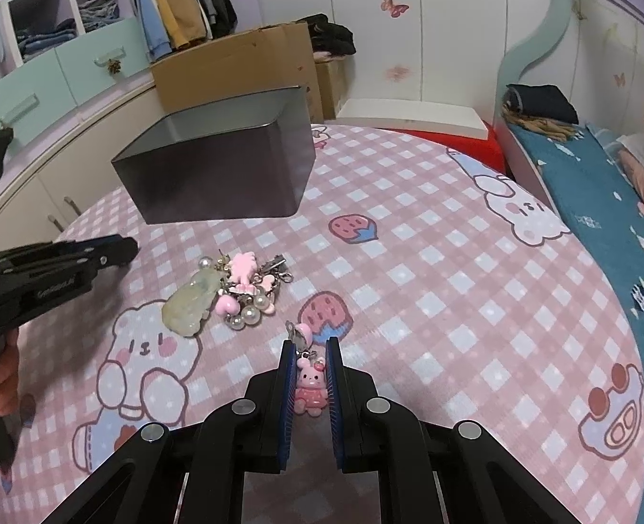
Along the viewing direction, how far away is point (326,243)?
7.2 inches
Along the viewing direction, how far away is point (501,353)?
4.7 inches
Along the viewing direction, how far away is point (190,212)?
8.4 inches
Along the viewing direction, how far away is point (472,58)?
39.5 inches
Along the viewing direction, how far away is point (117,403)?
4.7 inches
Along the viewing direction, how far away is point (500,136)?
43.6 inches
